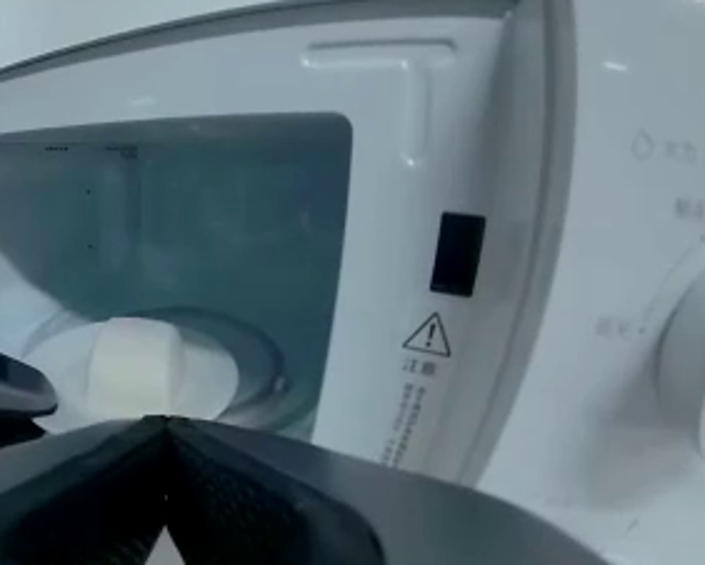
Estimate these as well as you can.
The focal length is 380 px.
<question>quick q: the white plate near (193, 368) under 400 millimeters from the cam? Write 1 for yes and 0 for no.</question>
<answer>1</answer>
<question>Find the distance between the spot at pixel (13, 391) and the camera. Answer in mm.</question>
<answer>Approximately 135 millimeters.</answer>
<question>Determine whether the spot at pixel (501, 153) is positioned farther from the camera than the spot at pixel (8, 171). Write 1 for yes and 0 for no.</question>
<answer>0</answer>
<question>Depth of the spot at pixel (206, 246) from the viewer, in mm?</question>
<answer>Approximately 391 millimeters.</answer>
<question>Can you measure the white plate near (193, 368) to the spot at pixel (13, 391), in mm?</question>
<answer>Approximately 116 millimeters.</answer>
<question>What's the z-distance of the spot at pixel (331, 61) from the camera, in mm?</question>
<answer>Approximately 95 millimeters.</answer>
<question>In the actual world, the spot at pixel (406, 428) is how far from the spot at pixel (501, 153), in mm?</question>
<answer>Approximately 83 millimeters.</answer>
